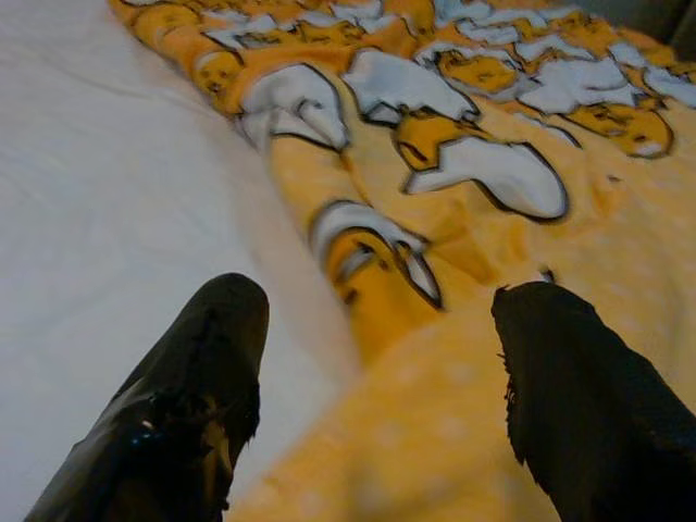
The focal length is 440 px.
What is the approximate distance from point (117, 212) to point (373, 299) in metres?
0.236

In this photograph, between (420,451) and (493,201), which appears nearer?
(420,451)

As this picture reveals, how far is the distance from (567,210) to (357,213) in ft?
0.534

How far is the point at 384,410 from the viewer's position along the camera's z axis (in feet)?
0.656

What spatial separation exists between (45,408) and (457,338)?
0.222 meters

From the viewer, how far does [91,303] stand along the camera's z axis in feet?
0.937

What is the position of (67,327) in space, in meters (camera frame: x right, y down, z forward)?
(-0.173, 0.044, 0.272)

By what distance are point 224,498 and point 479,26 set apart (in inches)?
33.41

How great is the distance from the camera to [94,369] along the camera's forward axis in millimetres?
253

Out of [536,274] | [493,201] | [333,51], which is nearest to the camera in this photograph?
[536,274]

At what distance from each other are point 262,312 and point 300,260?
220mm

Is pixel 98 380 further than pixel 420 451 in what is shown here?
Yes

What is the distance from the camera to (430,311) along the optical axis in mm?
261

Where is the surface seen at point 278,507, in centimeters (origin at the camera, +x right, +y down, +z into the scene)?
(-2.9, 10.7, 18.7)

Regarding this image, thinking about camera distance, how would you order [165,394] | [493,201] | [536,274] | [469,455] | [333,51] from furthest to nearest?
[333,51] > [493,201] > [536,274] > [469,455] > [165,394]

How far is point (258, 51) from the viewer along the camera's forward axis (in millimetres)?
442

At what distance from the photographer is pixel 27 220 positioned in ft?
1.124

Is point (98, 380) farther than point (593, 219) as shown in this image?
No

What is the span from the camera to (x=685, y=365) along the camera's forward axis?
25.7 cm

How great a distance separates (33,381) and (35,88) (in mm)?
423

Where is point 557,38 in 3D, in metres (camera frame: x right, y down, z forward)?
(0.342, -0.354, 0.707)

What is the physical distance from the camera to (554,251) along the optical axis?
0.273 m

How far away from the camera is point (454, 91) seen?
1.442ft
